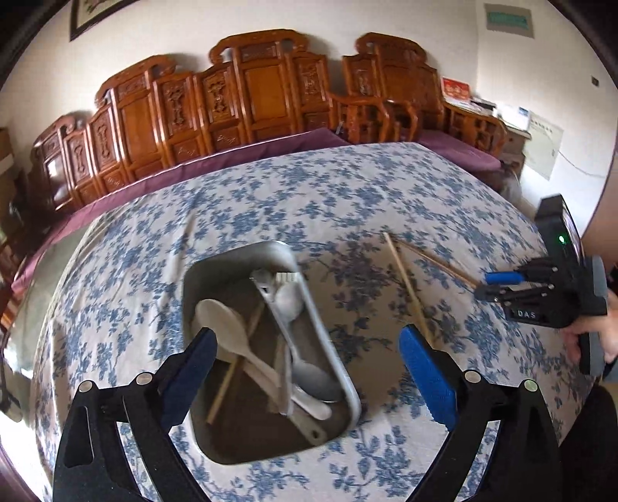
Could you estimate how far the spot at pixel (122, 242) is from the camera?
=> 0.386 m.
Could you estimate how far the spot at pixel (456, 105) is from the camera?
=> 1.071 m.
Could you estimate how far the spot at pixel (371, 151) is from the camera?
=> 0.594 m.
